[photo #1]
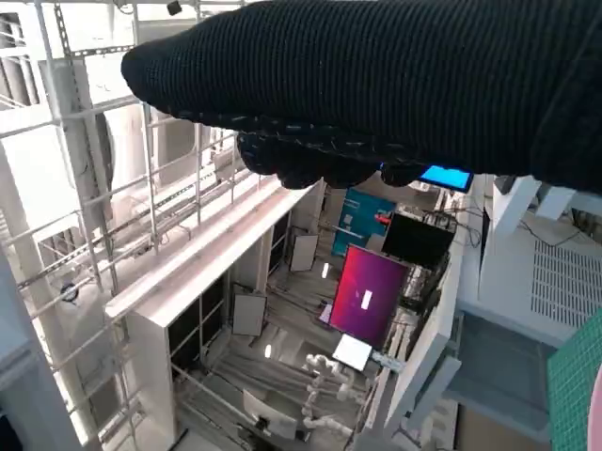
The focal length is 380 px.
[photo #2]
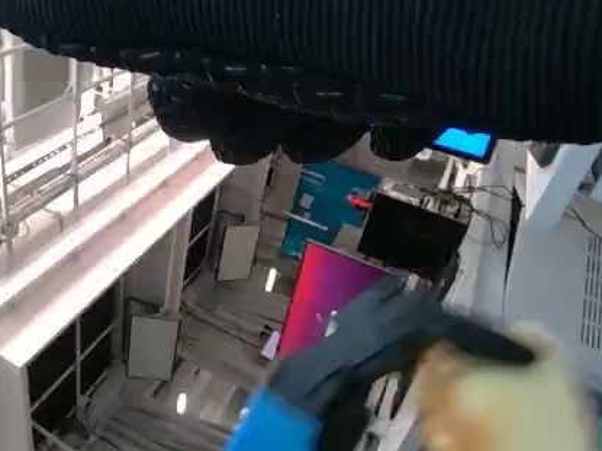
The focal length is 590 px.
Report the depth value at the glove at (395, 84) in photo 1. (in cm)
5.9 centimetres.

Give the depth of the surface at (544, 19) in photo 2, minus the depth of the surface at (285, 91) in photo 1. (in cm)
2.5 centimetres.

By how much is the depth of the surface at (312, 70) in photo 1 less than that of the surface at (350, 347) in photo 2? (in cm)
15.3 centimetres.

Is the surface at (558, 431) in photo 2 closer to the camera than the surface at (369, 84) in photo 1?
No.

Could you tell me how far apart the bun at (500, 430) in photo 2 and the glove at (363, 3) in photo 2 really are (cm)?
15.9 centimetres.

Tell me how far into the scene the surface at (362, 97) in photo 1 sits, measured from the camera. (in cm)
6.2 centimetres.

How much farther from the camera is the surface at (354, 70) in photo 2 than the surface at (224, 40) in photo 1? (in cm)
3.3 centimetres.

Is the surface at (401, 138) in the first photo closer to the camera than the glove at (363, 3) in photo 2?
Yes.

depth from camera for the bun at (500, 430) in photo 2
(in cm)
20.3 centimetres.

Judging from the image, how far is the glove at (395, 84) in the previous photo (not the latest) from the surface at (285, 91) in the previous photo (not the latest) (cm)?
1.9 centimetres.

